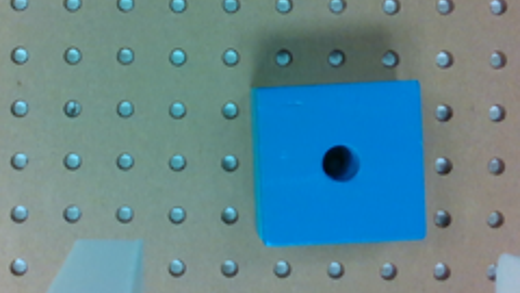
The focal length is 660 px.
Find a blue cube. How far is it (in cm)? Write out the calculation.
Pixel: (339, 148)
Edge pixels: (254, 167), (420, 160)
Apparent span = sqrt((420 - 254)**2 + (167 - 160)**2) = 166 px
Actual span ~ 9.1 cm
Depth = focal length * actual span / apparent span = 660 * 9.1 / 166 = 36.2 cm
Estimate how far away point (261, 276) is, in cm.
40.2
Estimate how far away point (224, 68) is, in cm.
40.6
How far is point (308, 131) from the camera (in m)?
0.367
